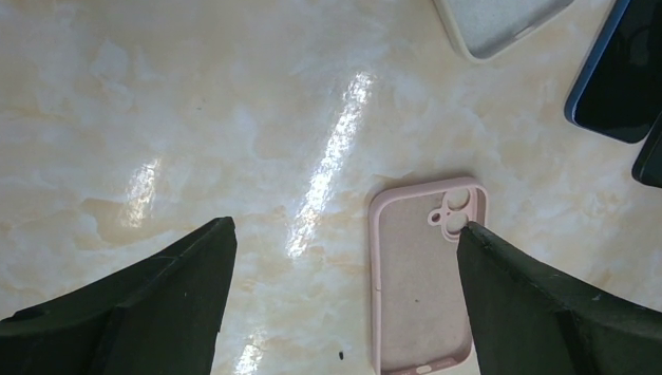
How far is point (548, 298) from me, looking through this camera? (Unit: cm) Format: JSON -> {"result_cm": 8.5}
What's the depth to the pink case at (420, 280)? (Unit: cm) Format: JSON -> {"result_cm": 30.6}
Camera-to-point (93, 255) range? (Unit: cm) Format: JSON -> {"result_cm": 23.9}
Please identify which of point (93, 101) and point (237, 348) is nearest the camera. Format: JSON -> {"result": "point (93, 101)"}
What depth would a depth sensor at the camera report for point (140, 209)? (Unit: cm) Format: JSON -> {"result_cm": 23.5}
Looking at this photo, what's the depth of point (207, 52)? (Unit: cm) Format: JSON -> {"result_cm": 21.1}
In this picture, how far from the camera is point (525, 219)? (Unit: cm) Format: JSON -> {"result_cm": 30.9}
